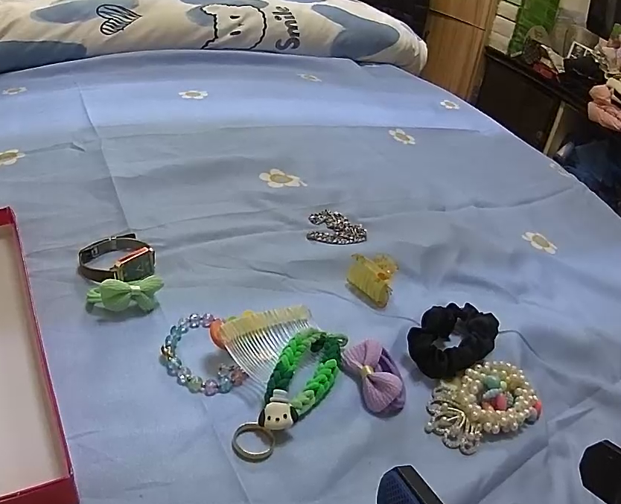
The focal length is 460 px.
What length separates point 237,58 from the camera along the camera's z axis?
0.939m

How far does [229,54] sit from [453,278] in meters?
0.741

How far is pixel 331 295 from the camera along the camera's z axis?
362mm

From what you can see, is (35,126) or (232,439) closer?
(232,439)

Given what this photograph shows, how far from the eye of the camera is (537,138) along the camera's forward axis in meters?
1.873

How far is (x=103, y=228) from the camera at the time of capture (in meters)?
0.378

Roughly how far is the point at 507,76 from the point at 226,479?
2.245 metres

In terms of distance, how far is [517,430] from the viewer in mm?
275

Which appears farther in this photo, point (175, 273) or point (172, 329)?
point (175, 273)

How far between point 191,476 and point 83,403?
7.9cm

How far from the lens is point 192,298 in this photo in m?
0.327

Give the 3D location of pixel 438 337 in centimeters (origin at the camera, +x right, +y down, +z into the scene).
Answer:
(9.4, 5.7, 31.8)

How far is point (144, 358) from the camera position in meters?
0.268

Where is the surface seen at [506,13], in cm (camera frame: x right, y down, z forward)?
(101.2, -116.6, 186.7)

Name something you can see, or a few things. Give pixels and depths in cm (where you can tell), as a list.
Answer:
- comb (268, 336): 30.4 cm
- black scrunchie (454, 340): 34.1 cm
- green bow (126, 297): 28.9 cm
- green braided keychain (301, 374): 28.8 cm
- folded blue-and-white quilt (59, 35): 75.3 cm
- bead bracelet (197, 355)

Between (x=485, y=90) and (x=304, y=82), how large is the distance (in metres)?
1.545

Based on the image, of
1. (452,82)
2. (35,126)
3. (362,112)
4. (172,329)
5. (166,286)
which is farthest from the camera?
(452,82)

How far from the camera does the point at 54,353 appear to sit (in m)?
0.253
